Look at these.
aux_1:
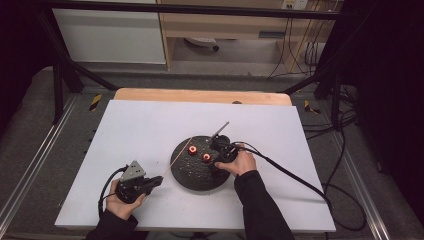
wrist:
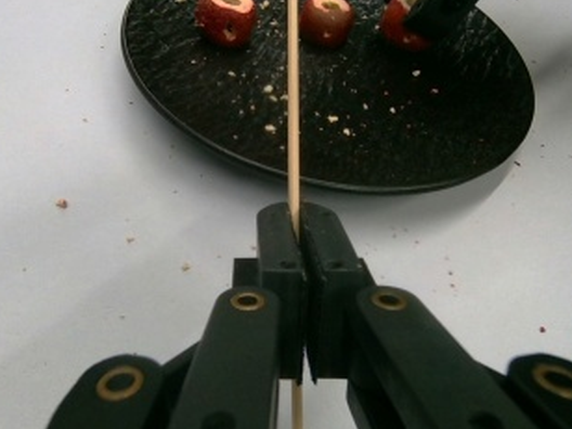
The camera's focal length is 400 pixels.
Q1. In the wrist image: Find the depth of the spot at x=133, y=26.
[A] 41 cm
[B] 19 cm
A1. B

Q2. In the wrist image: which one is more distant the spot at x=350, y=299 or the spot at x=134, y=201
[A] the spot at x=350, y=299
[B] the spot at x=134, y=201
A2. B

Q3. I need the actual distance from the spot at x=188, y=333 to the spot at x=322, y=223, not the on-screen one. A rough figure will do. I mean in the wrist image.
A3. 7 cm

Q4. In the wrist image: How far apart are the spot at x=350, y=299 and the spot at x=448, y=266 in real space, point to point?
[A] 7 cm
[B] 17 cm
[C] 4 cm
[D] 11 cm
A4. D

